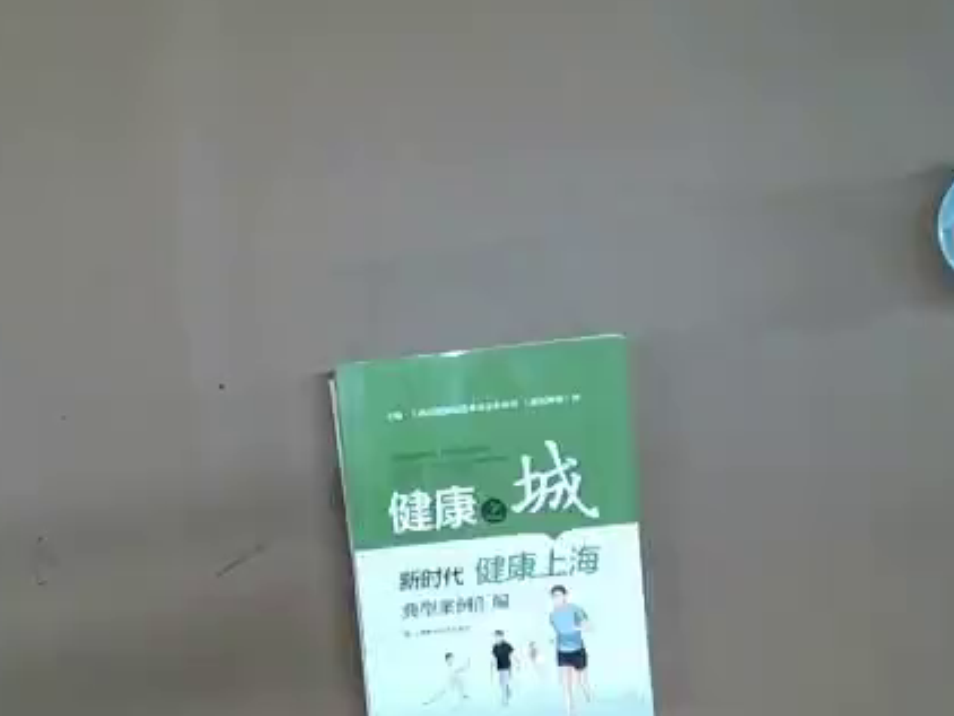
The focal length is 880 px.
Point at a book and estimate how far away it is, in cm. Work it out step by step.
Pixel: (487, 461)
Endpoints: (353, 555), (639, 532)
Apparent size = sqrt((639 - 353)**2 + (555 - 532)**2) = 287 px
Actual size ~ 17.3 cm
Distance from the camera = focal length * actual size / apparent size = 880 * 17.3 / 287 = 53.0 cm
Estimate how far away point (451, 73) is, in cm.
54.9
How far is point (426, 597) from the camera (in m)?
0.530
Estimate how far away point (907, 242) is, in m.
0.557
